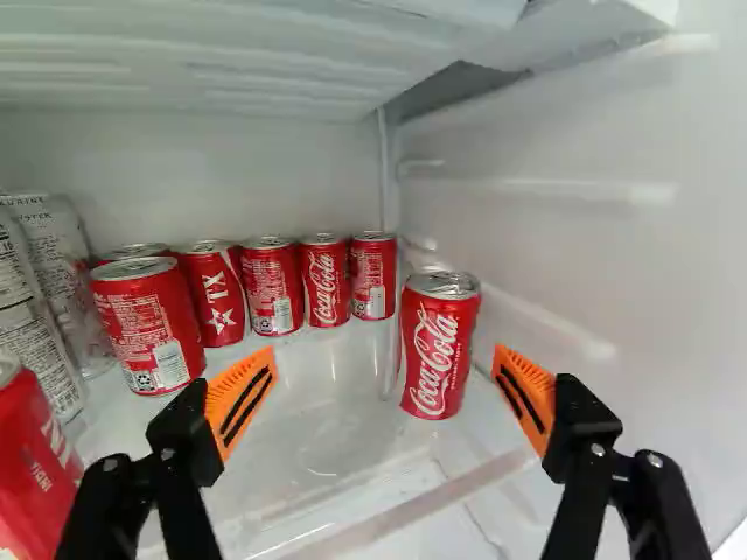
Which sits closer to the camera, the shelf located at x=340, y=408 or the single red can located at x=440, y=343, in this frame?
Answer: The single red can is the nearer one.
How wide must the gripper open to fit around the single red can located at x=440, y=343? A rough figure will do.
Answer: Around 44 millimetres, I'd say.
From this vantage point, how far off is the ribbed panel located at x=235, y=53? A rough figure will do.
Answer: 137 millimetres or so.
